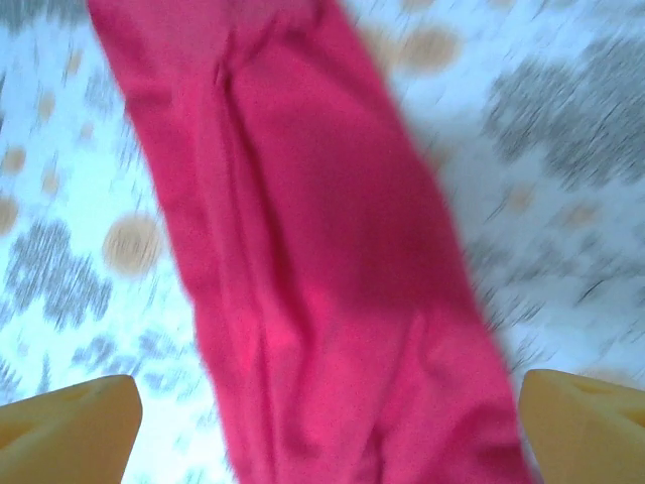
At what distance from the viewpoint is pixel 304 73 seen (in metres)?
0.22

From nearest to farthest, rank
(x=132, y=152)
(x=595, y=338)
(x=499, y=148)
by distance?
(x=595, y=338) → (x=499, y=148) → (x=132, y=152)

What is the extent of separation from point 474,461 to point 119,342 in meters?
0.20

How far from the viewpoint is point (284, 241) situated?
0.20 m

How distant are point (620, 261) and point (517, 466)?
0.10 m

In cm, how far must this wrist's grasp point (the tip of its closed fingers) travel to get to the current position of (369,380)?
10.2

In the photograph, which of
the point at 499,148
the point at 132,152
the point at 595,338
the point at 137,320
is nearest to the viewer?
the point at 595,338

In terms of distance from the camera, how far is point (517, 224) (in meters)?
0.20

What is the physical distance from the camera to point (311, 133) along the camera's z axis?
8.39 inches

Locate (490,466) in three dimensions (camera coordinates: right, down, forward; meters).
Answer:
(0.074, 0.101, 0.175)

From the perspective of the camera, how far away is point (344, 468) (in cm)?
18.5

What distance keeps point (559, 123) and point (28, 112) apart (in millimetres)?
336

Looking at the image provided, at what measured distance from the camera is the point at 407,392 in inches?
7.29

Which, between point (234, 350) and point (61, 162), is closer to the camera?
point (234, 350)

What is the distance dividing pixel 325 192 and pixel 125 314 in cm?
13.7

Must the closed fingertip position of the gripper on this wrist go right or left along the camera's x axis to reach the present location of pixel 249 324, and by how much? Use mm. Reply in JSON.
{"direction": "left", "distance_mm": 40}

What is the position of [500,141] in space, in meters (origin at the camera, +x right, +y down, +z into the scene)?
(0.091, -0.052, 0.204)

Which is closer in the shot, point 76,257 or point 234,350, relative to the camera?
point 234,350

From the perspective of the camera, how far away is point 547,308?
185 mm

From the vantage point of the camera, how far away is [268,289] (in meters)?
0.20

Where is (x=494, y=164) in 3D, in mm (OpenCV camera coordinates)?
(87, -40, 202)

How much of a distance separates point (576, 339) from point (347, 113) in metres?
0.16

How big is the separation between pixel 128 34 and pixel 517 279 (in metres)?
0.27

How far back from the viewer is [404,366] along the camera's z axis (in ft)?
0.61

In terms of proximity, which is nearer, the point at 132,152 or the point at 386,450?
the point at 386,450

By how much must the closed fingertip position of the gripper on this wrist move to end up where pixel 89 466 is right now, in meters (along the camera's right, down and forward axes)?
(-0.047, 0.008, -0.018)

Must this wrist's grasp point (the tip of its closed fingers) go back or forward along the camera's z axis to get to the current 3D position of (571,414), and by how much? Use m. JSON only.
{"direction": "back", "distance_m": 0.017}
